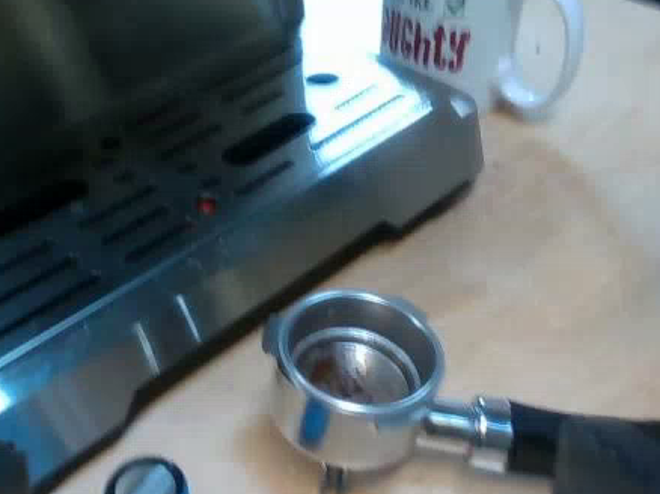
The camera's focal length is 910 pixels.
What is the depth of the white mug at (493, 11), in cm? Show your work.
True size ~ 10.8 cm
Edge pixels: (384, 5), (581, 16)
Apparent size = sqrt((581 - 384)**2 + (16 - 5)**2) = 197 px
Depth = focal length * true size / apparent size = 910 * 10.8 / 197 = 49.9 cm
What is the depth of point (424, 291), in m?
0.437
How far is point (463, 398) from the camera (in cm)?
38.7
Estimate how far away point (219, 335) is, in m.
0.413
